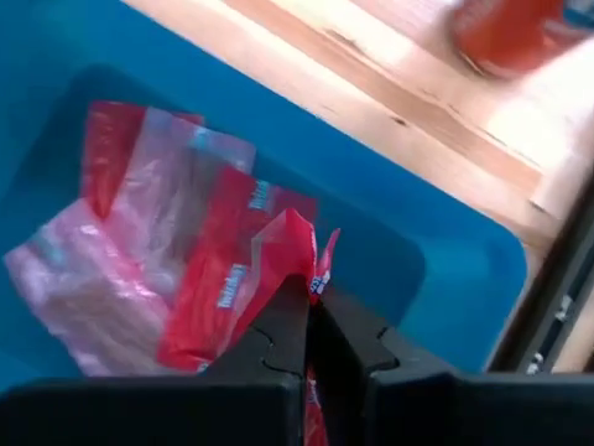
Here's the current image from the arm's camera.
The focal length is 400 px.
In terms of distance from the camera, does pixel (329, 100) exceed the red candy wrapper at (288, 253)? Write 1 for yes and 0 for no. -> 1
In terms of distance from the camera, does pixel (280, 77) exceed pixel (35, 280)? Write 1 for yes and 0 for no. -> 1
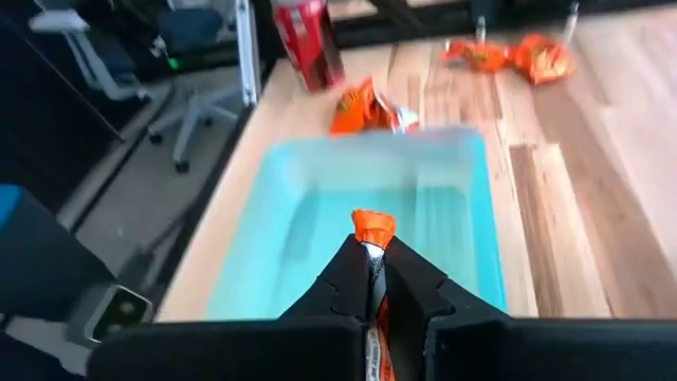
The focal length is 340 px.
In terms of distance from the camera, does pixel (123, 175) exceed the green bin at (318, 213)? Write 1 for yes and 0 for no. -> 1
In terms of distance from the camera, does pixel (115, 224) exceed pixel (409, 35)? Write 1 for yes and 0 for no. -> 1
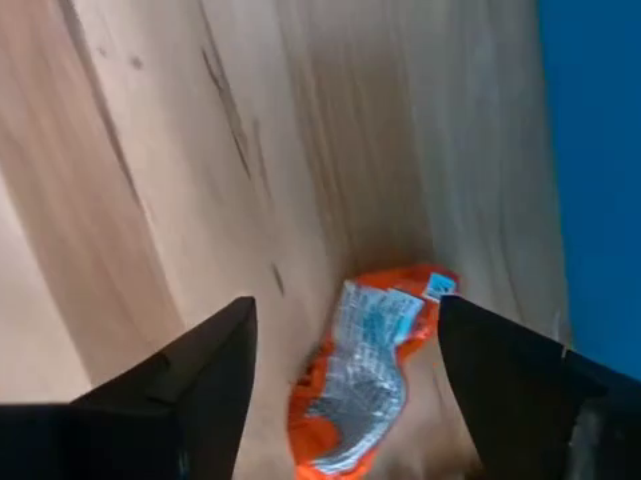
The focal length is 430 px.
In terms of distance from the camera, does pixel (257, 67) exceed pixel (163, 372)? Write 1 for yes and 0 for no. -> 1
